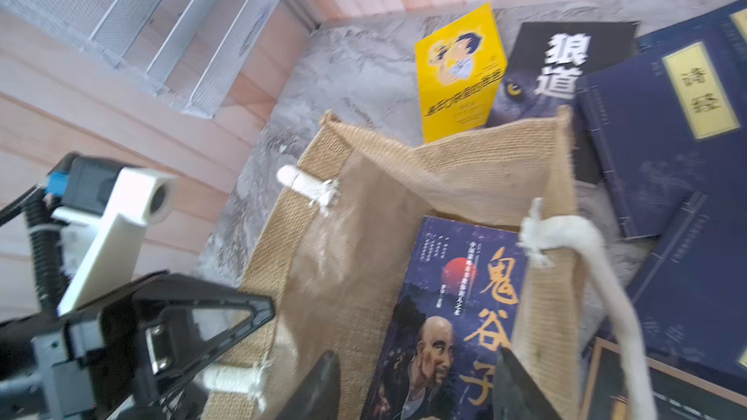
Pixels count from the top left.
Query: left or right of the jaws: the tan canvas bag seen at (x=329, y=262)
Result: left
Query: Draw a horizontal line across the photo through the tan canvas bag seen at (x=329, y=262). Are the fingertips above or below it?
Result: Below.
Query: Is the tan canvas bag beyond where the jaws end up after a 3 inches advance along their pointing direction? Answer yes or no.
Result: Yes.
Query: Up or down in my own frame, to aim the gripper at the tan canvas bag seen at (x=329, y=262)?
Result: Down.
